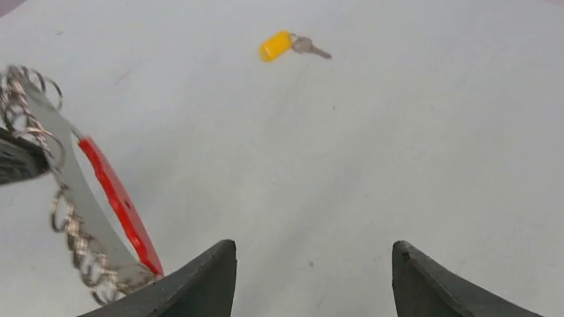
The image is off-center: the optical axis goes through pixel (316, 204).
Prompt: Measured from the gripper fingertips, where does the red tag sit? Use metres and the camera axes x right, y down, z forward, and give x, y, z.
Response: [-0.122, -0.016, 0.105]

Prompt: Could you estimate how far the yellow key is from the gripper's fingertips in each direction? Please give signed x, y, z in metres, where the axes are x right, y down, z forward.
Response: [-0.041, -0.212, 0.334]

